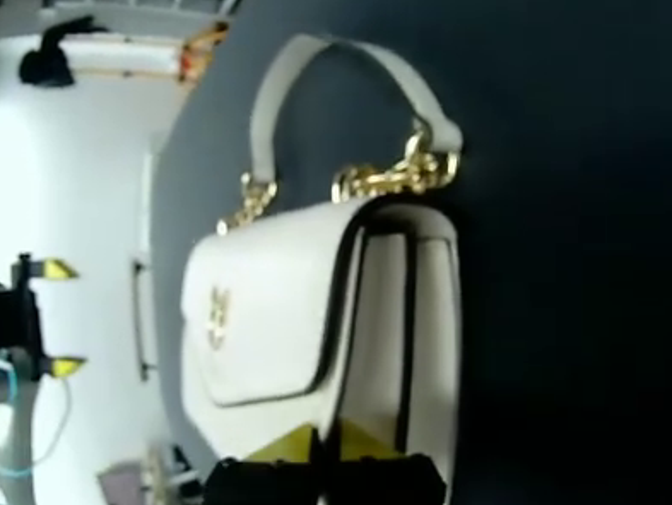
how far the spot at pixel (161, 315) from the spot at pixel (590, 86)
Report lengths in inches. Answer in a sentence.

Taking depth into account, the spot at pixel (161, 315) and the spot at pixel (590, 86) are 33.7 inches apart.

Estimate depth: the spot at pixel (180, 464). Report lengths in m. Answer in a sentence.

Seen from the camera, the spot at pixel (180, 464) lies at a depth of 2.252 metres.

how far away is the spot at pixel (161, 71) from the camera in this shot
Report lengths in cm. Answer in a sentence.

From the lens, the spot at pixel (161, 71) is about 264.1 centimetres away.

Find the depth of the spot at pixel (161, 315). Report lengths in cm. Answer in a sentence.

In this image, the depth of the spot at pixel (161, 315) is roughly 76.4 centimetres.

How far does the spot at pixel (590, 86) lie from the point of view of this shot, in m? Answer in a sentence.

Relative to the camera, the spot at pixel (590, 86) sits at a depth of 0.081 metres.

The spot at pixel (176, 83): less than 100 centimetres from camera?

No

